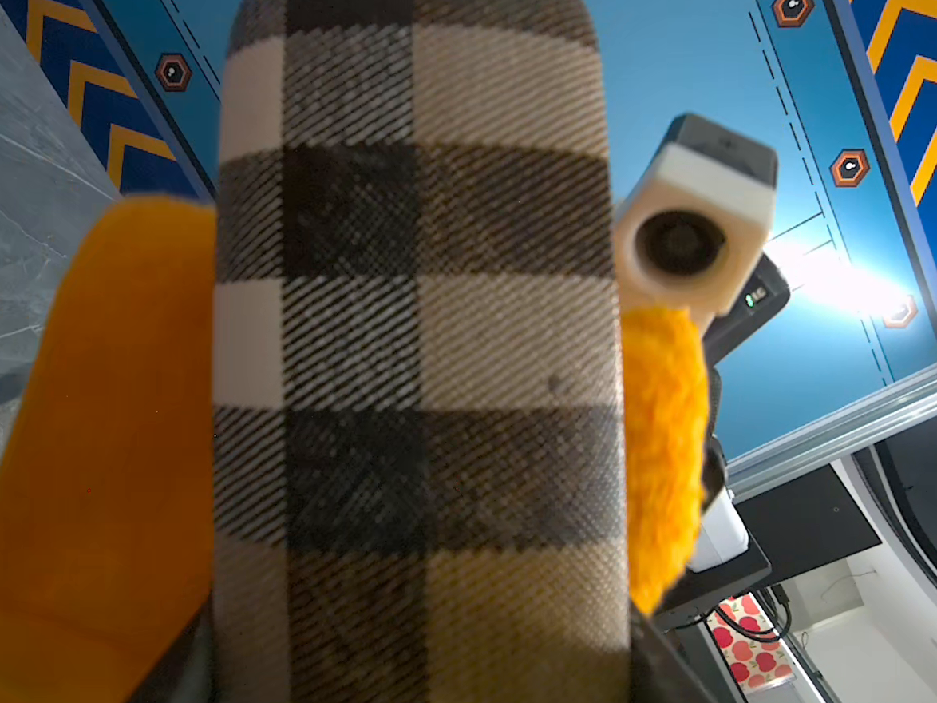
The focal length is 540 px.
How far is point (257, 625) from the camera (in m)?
0.07
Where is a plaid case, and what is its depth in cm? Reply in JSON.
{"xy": [424, 566], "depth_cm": 6.4}
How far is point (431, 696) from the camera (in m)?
0.06
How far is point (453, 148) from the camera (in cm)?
6.7
